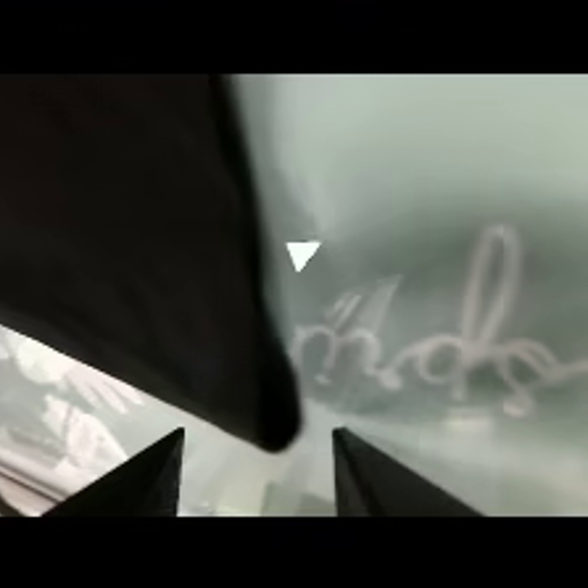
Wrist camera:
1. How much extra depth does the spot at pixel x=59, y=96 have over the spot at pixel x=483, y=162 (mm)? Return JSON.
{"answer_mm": 46}
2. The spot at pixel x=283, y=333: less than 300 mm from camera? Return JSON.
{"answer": true}
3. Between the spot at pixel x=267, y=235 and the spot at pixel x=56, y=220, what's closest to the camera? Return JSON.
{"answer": "spot at pixel x=267, y=235"}
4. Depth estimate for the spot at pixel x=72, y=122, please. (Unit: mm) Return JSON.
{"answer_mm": 168}
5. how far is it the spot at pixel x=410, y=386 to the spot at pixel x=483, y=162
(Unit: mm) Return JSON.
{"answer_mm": 73}
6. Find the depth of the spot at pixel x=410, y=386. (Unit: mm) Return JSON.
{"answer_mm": 170}
